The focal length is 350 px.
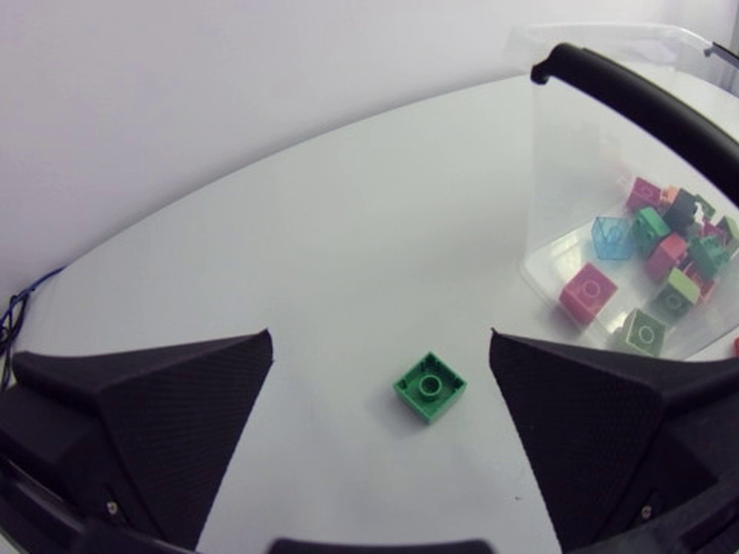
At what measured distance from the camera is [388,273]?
27.7 cm

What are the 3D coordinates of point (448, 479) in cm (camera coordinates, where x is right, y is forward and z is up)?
(4.7, 18.2, -12.4)

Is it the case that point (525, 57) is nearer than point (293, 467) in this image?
Yes

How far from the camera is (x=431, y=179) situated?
1.096 feet

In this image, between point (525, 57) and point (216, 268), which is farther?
point (216, 268)

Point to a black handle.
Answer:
(673, 114)

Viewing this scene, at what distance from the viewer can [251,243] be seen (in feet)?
1.053

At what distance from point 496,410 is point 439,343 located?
0.061m

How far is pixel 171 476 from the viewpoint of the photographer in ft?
0.175

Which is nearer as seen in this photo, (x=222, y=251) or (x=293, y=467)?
(x=293, y=467)

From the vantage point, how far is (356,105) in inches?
16.44

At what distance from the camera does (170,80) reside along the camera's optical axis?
0.291 metres

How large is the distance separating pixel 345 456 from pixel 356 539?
57mm

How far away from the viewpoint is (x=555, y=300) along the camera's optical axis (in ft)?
0.777

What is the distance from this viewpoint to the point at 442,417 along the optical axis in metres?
0.206

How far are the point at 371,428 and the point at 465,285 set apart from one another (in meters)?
0.126

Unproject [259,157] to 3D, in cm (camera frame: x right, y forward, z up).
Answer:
(-14.3, 41.5, 15.1)

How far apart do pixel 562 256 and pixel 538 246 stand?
0.025m
